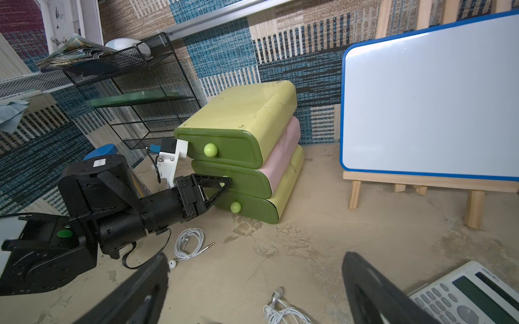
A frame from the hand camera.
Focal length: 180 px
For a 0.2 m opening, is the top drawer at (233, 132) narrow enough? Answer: nope
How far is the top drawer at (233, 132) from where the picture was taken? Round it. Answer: Its depth is about 0.29 m.
